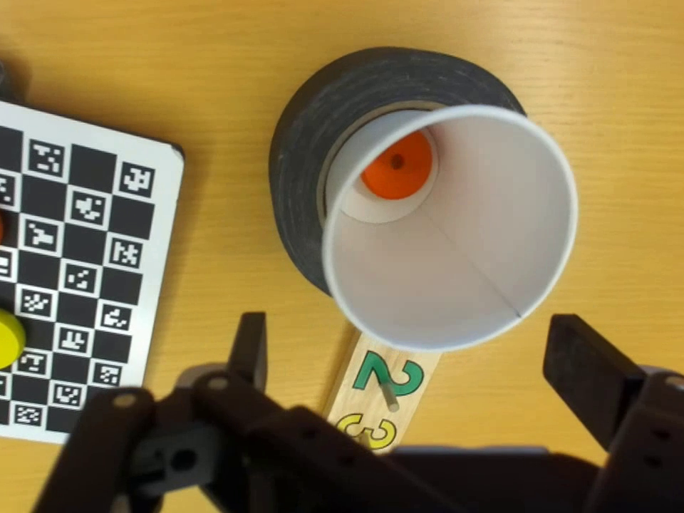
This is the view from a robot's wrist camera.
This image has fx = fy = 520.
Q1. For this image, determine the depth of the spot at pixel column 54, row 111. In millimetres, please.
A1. 226 mm.

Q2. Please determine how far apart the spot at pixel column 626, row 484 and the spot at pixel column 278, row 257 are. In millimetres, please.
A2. 225 mm.

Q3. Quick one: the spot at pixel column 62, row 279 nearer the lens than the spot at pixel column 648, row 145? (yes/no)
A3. Yes.

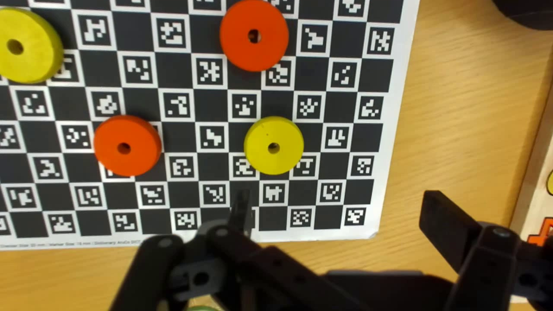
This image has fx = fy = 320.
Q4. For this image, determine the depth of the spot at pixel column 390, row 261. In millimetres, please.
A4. 255 mm.

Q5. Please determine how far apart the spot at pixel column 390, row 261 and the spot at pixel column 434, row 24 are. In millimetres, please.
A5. 177 mm.

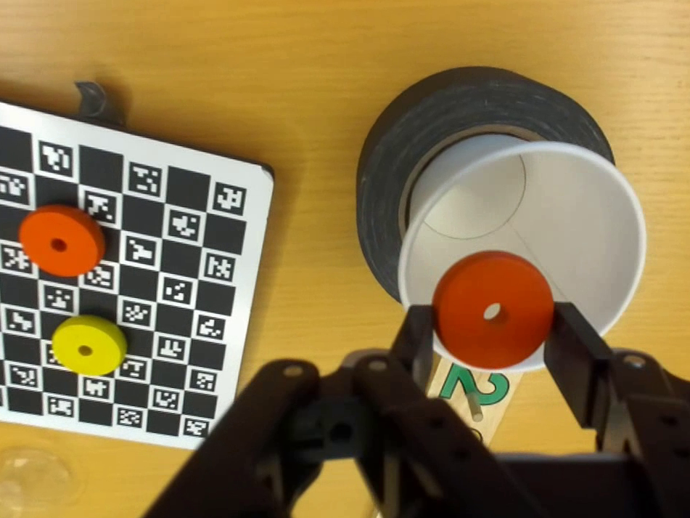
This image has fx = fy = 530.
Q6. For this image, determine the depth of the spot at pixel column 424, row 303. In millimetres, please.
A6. 207 mm.

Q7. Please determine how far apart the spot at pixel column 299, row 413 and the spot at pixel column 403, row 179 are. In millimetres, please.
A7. 145 mm.

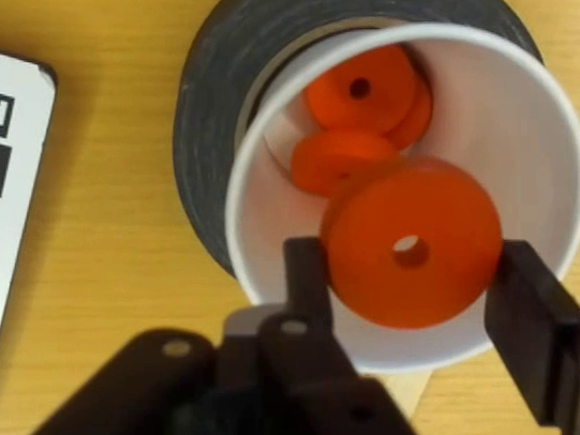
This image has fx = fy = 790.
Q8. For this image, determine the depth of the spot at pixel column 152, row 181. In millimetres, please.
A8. 293 mm.

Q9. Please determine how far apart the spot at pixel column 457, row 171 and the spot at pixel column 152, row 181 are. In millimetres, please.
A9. 160 mm.

